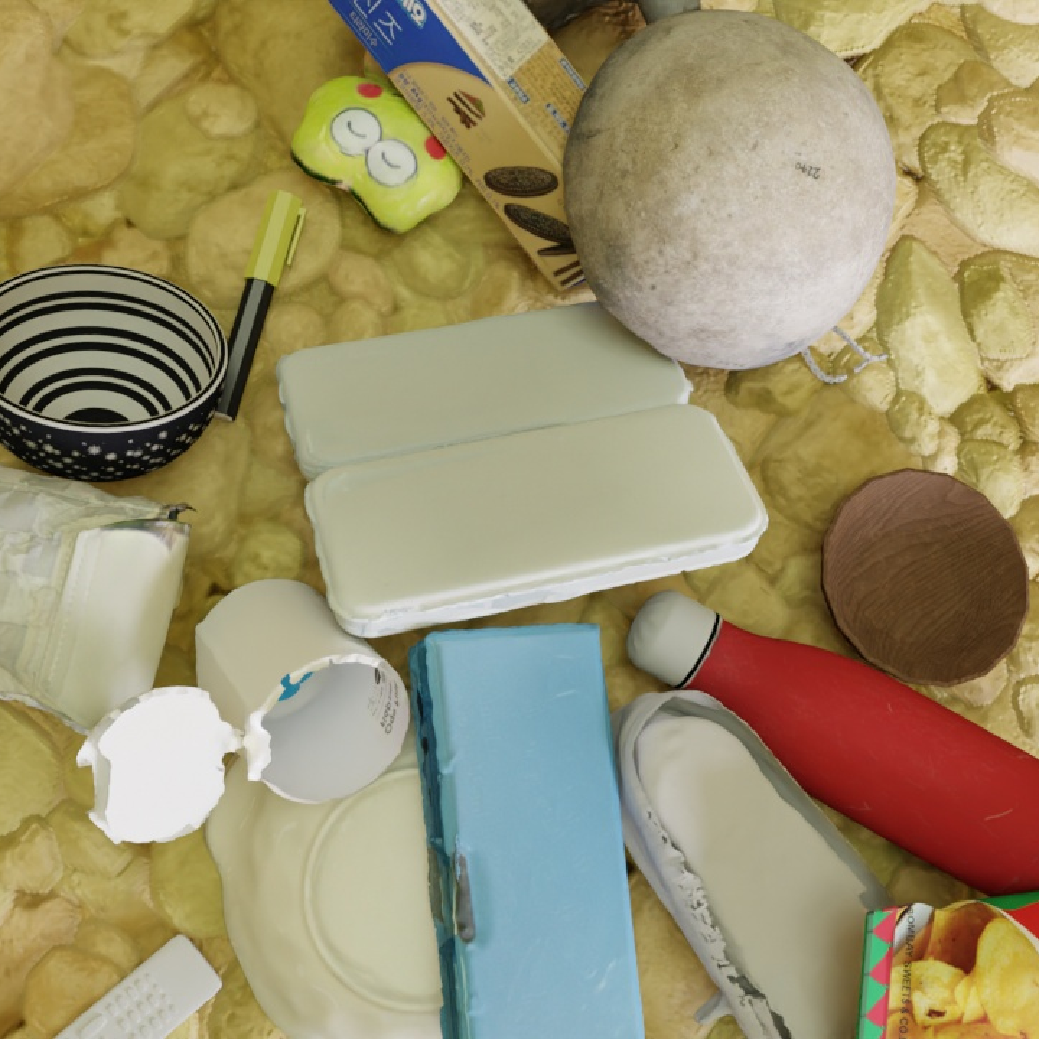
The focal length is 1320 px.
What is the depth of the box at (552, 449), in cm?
64.3
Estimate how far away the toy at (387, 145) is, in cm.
70.3
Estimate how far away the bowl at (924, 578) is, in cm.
70.3
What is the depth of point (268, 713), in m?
0.555
